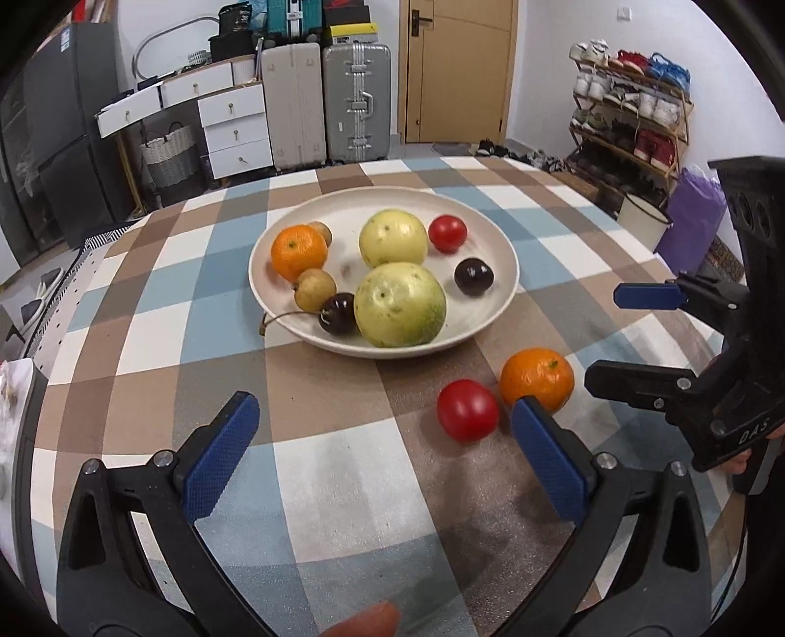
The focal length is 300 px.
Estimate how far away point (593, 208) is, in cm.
40.4
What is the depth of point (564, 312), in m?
0.236
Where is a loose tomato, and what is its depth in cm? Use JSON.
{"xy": [466, 410], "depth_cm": 14.7}
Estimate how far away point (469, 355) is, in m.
0.205
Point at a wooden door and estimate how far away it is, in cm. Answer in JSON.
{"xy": [456, 68], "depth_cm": 199.3}
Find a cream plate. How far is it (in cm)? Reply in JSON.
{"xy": [500, 245], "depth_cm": 26.1}
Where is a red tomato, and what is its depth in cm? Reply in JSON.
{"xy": [447, 233], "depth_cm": 26.6}
